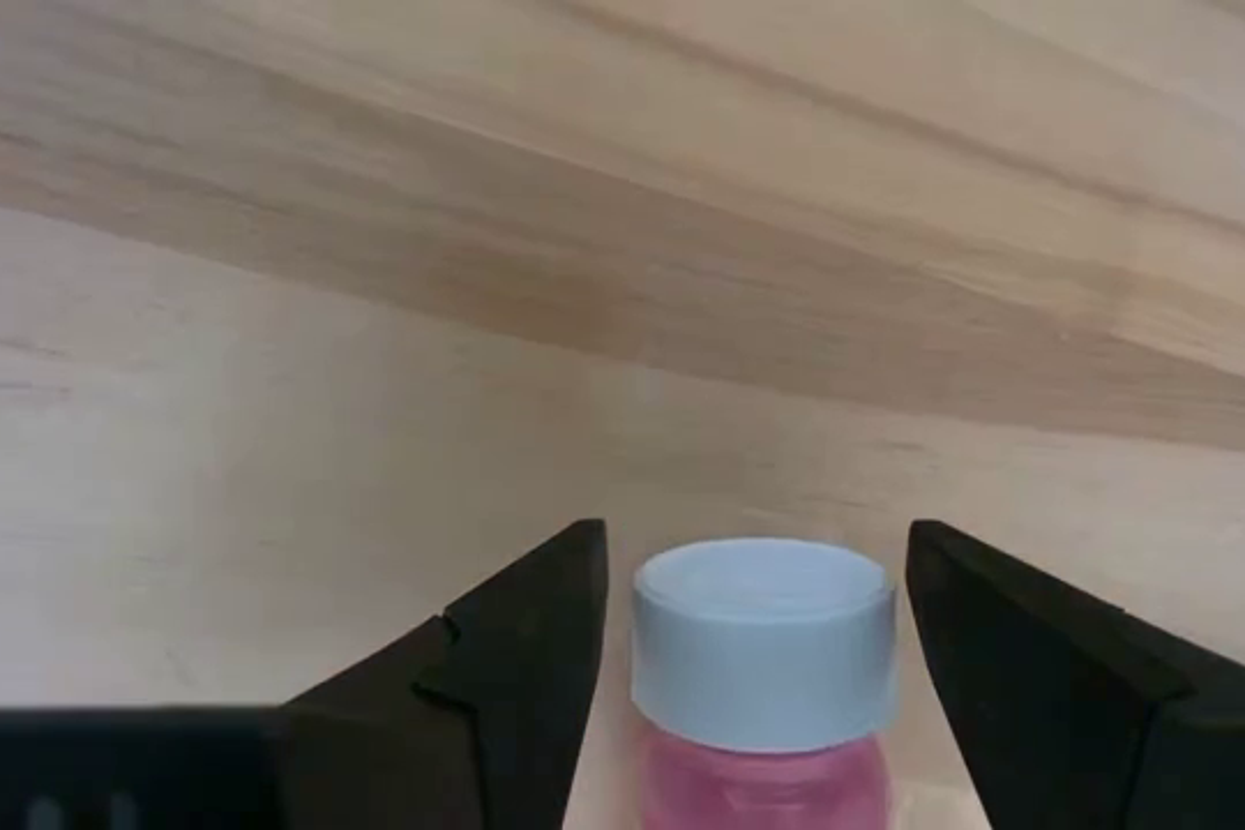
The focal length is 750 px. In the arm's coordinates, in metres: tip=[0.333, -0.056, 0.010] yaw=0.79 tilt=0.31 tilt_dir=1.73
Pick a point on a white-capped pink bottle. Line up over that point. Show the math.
White-capped pink bottle: pixel (764, 669)
Going straight down, the gripper lands at: (765, 545)
Offset right in the image ≈ -0.004 m
Offset up in the image ≈ -0.011 m
Image right, in the arm's axes = (cos(yaw), sin(yaw)) = (cos(0.79), sin(0.79)) = (0.704, 0.710)
Image up, in the arm's axes = (-sin(yaw), cos(yaw)) = (-0.710, 0.704)
Move = offset right × image right + offset up × image up = -0.004 × (0.704, 0.710) + (-0.011) × (-0.710, 0.704) = (0.005, -0.011) m
Goal = tip + move = (0.333, -0.056) + (0.005, -0.011) = (0.338, -0.067) m
Distance to move = √(0.005² + (-0.011)²) = 0.012 m
Lined up before moving (within 0.02 m)? 0.012 < 0.02, so yes
